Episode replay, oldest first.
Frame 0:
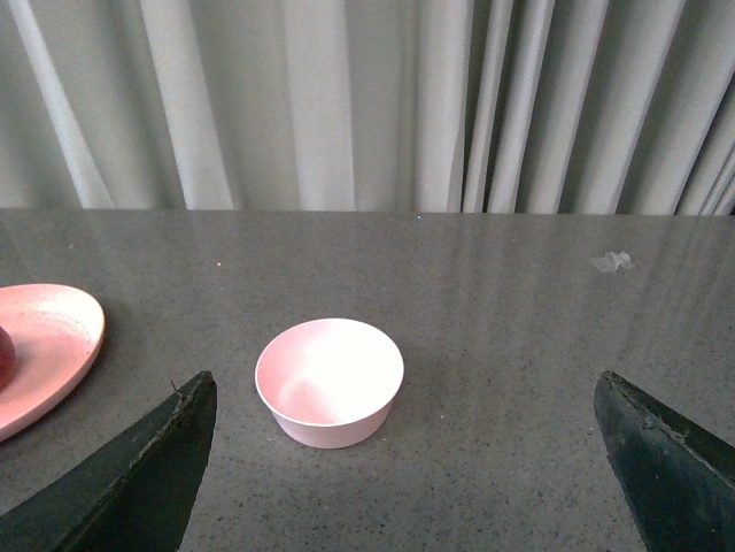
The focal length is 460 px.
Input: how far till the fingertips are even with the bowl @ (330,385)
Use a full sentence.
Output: The approach depth from the fingertips to the bowl @ (330,385) is about 9.1 inches.
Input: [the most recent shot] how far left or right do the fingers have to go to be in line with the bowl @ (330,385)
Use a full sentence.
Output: The left-right offset of the bowl @ (330,385) with respect to the end effector is 1.7 inches left.
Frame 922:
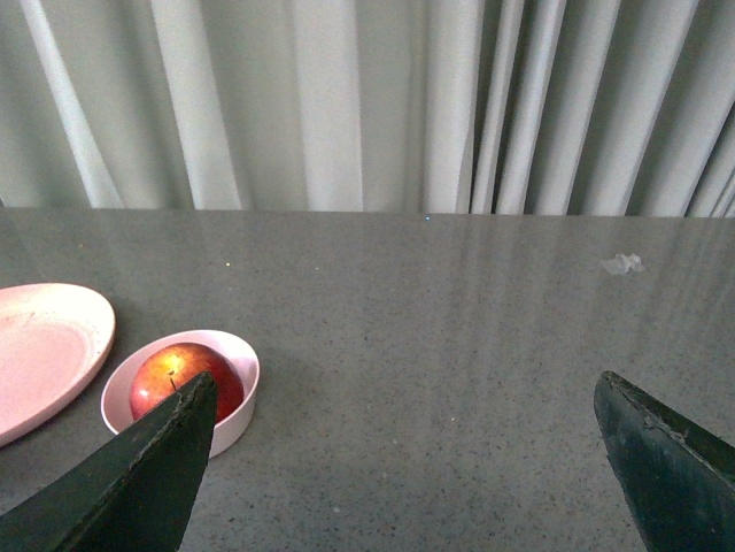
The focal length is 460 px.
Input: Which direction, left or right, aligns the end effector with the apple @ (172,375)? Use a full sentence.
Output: From the hand's current position, the apple @ (172,375) is to the left.
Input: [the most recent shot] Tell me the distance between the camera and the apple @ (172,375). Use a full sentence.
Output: The distance from the camera to the apple @ (172,375) is 12.6 inches.
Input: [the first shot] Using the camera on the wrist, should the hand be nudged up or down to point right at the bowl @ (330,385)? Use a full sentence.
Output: From the wrist cam's viewpoint, getting the tool on the bowl @ (330,385) means going down.
